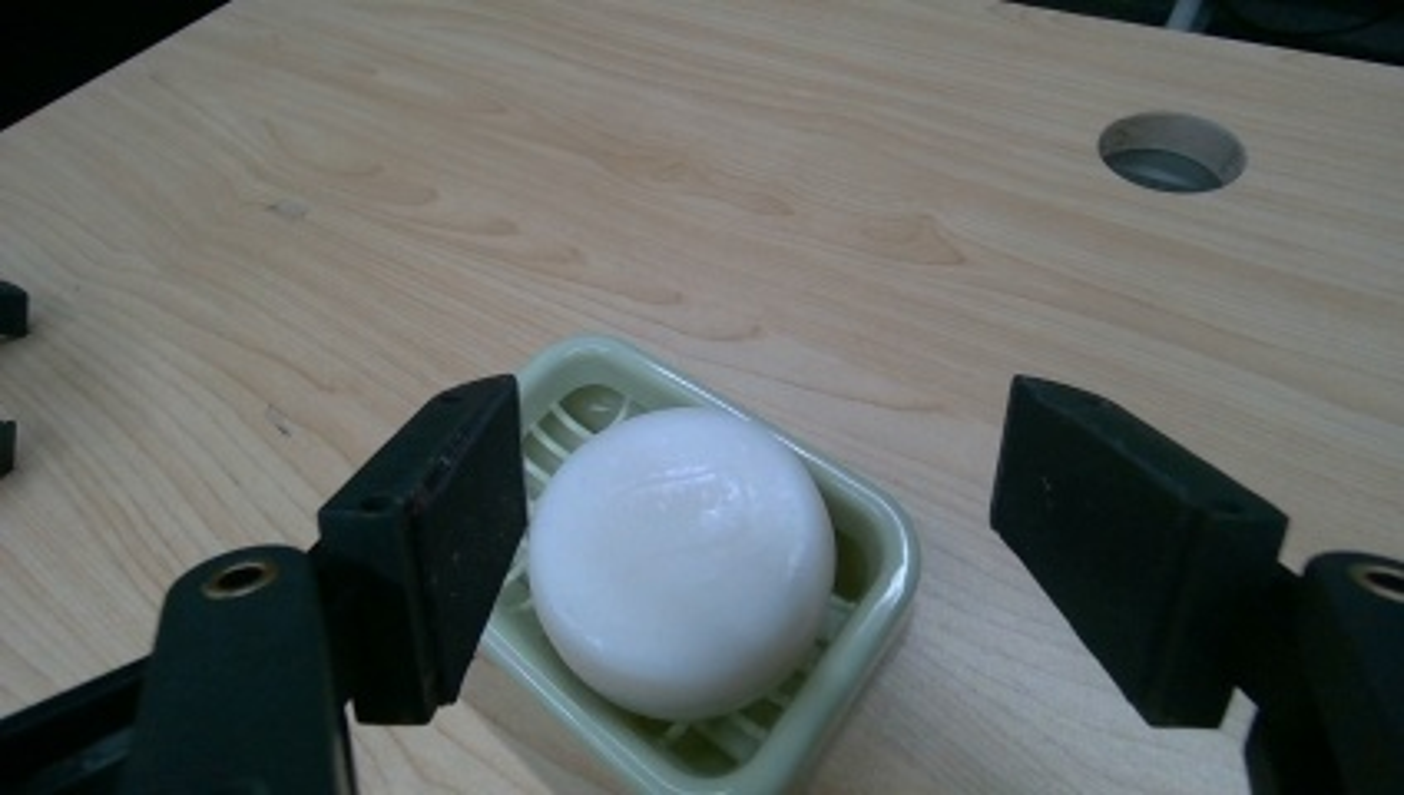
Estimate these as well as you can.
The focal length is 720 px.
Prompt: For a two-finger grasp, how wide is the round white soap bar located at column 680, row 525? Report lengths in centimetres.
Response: I'd say 6.2 centimetres.

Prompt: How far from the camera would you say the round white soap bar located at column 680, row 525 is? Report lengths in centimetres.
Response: I'd estimate 14.7 centimetres.

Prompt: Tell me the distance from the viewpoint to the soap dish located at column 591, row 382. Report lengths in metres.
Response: It's roughly 0.212 metres from the lens.

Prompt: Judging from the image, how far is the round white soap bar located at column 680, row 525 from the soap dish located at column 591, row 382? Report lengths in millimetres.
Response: 77 millimetres or so.

